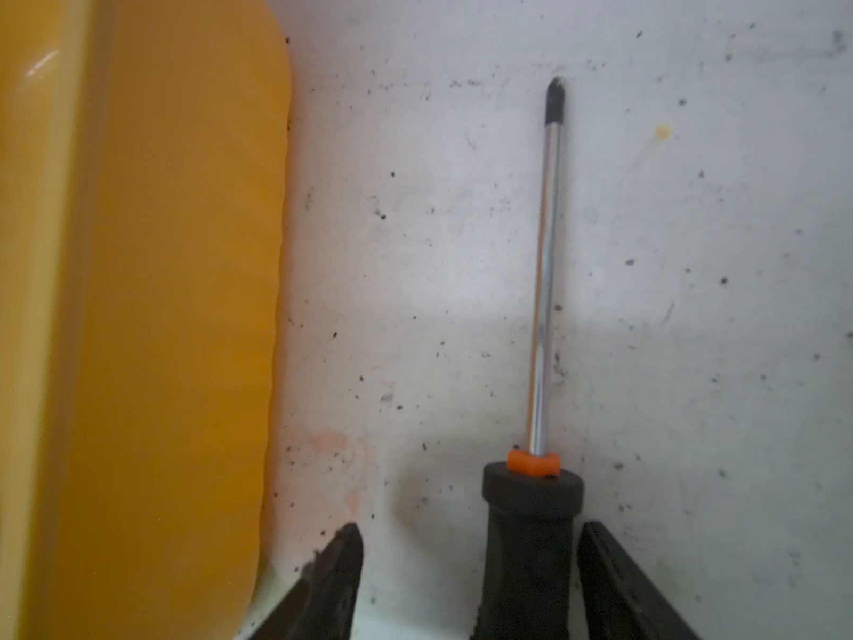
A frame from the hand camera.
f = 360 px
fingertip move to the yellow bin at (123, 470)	left: 0.067 m / up: 0.035 m / back: 0.014 m
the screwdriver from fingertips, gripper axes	right: 0.013 m / up: 0.019 m / back: 0.004 m
